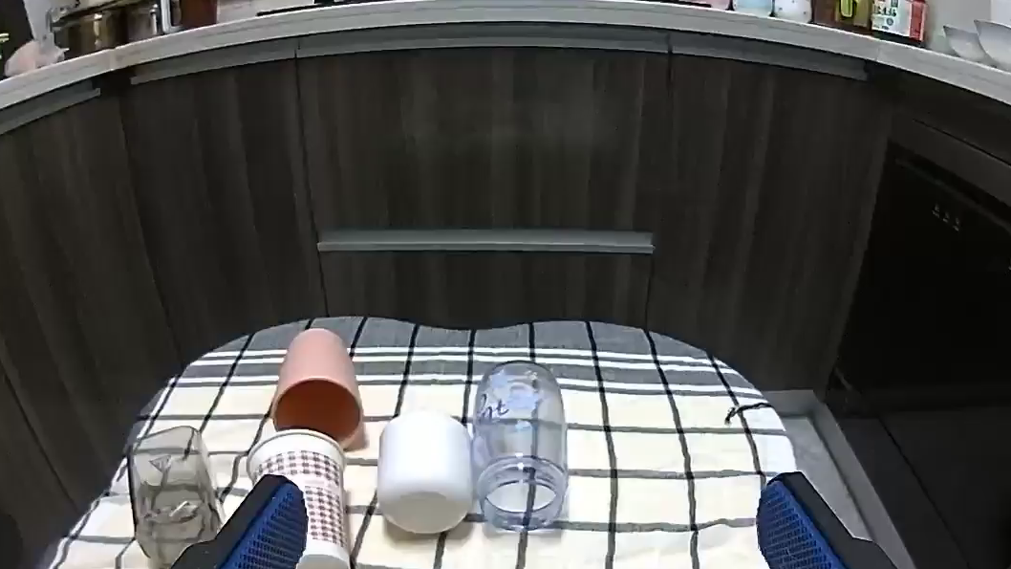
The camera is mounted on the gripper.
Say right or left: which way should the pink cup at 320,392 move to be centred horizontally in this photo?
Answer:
right
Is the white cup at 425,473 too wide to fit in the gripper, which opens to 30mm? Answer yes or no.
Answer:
yes
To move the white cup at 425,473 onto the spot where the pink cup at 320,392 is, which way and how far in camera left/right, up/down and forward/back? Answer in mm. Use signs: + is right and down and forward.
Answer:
(-96, -42, 69)
